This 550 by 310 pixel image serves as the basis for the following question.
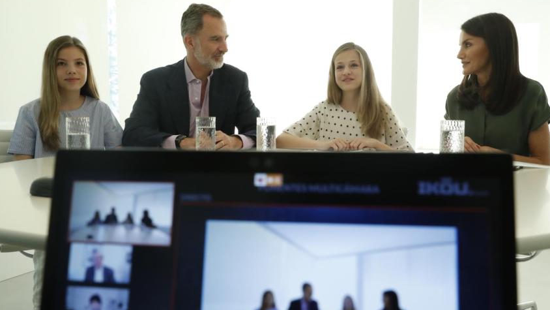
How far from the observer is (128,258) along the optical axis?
1.48 ft

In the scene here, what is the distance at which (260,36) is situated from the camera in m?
5.62

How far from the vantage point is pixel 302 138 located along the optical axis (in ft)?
8.52

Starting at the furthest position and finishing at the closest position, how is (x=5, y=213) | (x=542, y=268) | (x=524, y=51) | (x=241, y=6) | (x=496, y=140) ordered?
1. (x=241, y=6)
2. (x=524, y=51)
3. (x=542, y=268)
4. (x=496, y=140)
5. (x=5, y=213)

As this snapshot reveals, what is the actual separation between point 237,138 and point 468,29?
1.22 meters

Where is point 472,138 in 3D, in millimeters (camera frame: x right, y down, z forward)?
(938, -80, 2556)

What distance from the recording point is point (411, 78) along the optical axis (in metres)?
4.72

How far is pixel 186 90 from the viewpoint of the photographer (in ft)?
9.16

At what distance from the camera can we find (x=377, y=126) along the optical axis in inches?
110

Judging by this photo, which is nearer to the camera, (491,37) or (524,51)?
(491,37)

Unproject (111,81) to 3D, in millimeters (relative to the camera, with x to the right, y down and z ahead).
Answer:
(-1738, -777, 5738)

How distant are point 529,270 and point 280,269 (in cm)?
341

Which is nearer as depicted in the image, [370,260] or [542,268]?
[370,260]

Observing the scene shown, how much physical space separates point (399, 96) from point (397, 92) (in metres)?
0.04

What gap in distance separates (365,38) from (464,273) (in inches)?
194

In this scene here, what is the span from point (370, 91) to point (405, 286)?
99.7 inches

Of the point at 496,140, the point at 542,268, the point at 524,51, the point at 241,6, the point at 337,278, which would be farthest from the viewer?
the point at 241,6

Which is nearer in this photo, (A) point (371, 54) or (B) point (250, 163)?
(B) point (250, 163)

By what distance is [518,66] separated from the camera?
8.20 feet

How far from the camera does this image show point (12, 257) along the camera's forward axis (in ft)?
10.8

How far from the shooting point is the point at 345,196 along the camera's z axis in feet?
1.44

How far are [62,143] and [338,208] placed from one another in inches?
85.9

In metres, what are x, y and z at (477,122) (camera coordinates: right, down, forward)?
(0.95, -0.15, 2.52)
